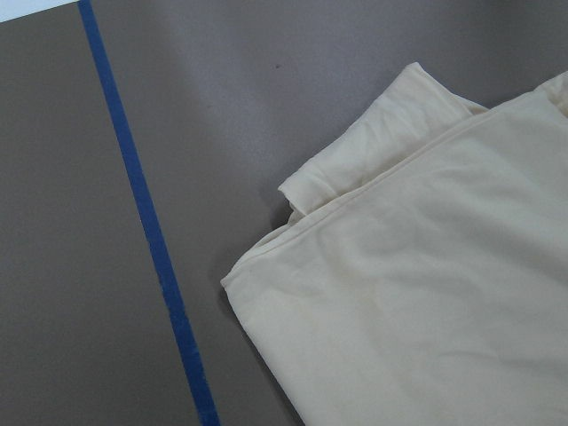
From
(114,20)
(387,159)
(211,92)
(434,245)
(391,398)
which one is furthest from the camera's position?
(114,20)

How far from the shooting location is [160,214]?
0.266 metres

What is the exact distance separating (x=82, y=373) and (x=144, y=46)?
230 mm

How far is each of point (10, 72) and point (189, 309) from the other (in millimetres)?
224

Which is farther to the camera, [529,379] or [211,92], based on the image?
[211,92]

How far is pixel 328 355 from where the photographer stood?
0.773 feet

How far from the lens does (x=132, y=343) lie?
23.8cm

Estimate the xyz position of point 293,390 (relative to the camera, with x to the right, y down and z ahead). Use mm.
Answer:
(5, 97, 229)

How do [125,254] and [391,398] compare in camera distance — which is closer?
[391,398]

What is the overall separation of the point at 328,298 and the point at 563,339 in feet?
0.449

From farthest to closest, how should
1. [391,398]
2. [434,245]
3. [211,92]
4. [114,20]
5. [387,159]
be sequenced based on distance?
[114,20]
[211,92]
[387,159]
[434,245]
[391,398]

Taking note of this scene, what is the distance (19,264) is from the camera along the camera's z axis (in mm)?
253

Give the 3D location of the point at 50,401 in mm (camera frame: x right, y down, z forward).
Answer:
(-130, 103, 227)

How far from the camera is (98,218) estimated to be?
0.264 metres

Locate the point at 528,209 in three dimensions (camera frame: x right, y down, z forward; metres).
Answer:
(0.155, -0.004, 0.262)

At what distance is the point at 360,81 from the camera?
303 millimetres

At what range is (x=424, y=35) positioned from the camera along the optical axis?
1.041ft

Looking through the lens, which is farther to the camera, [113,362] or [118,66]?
[118,66]

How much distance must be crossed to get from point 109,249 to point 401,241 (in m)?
0.181

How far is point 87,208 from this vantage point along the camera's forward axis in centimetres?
26.7

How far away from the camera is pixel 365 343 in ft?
0.782

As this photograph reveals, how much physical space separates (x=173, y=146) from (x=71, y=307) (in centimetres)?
12.0

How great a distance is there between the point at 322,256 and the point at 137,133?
0.153 meters
